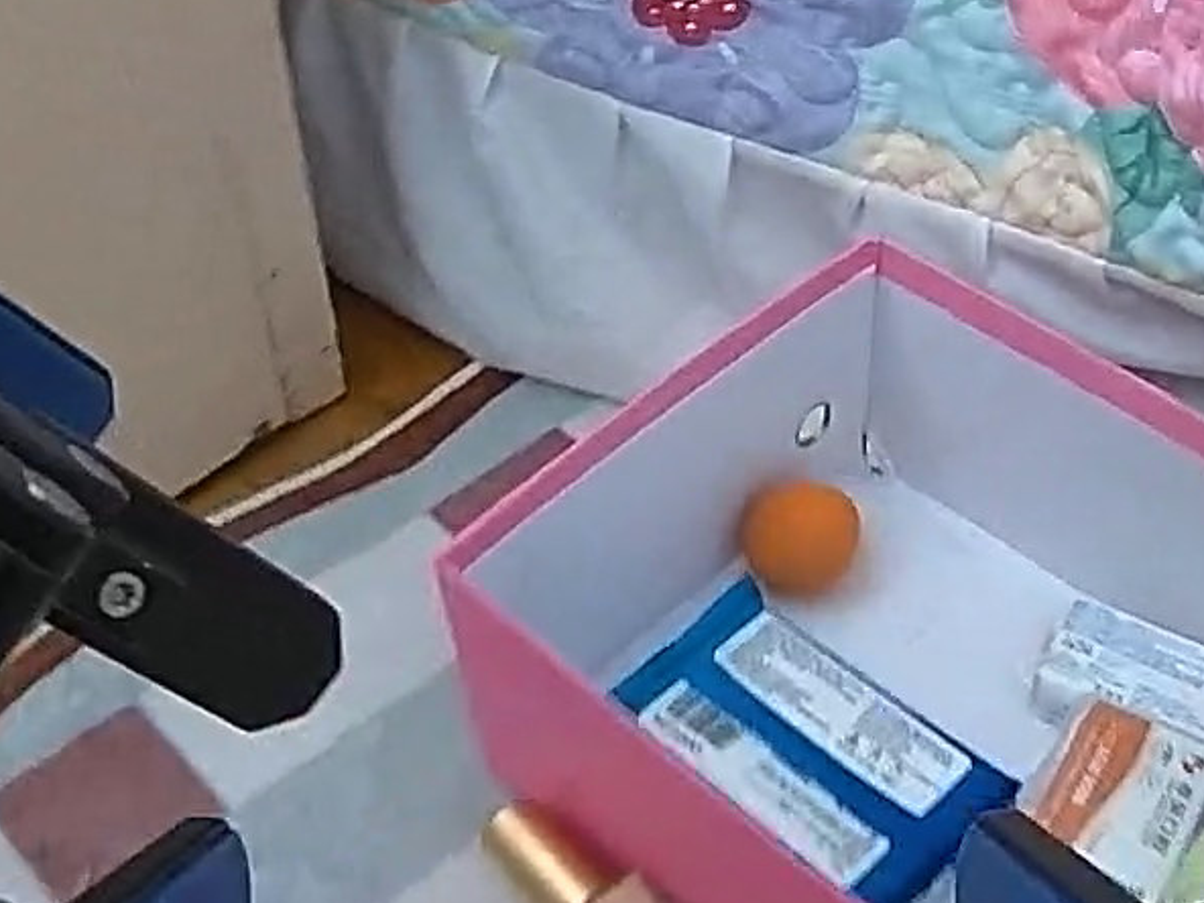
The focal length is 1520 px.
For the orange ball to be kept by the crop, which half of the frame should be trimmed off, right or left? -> Left.
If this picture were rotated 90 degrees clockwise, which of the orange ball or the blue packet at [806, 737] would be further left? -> The blue packet.
